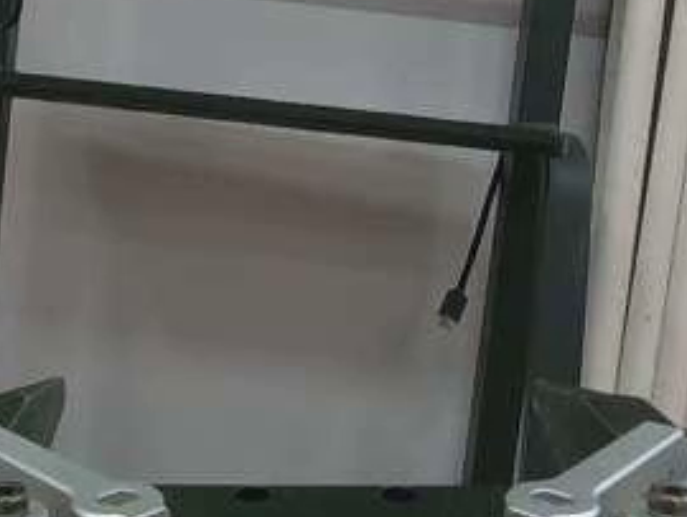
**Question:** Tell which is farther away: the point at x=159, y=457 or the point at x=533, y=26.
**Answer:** The point at x=159, y=457.

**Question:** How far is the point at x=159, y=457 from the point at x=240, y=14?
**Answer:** Approximately 48.9 cm.

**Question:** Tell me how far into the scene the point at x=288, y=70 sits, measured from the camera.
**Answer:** Approximately 104.5 cm.

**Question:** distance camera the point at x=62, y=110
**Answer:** Approximately 101.8 cm.

